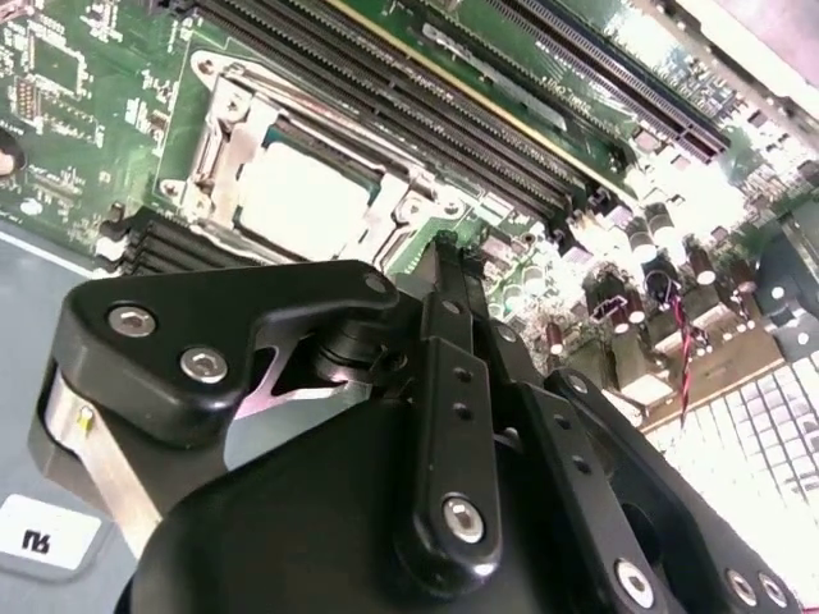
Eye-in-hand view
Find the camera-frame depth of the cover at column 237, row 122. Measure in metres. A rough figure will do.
Somewhere near 0.17 m.
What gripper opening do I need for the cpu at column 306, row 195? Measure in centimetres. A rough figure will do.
5 cm or so.
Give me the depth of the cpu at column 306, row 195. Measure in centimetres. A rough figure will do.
Estimated at 18 cm.
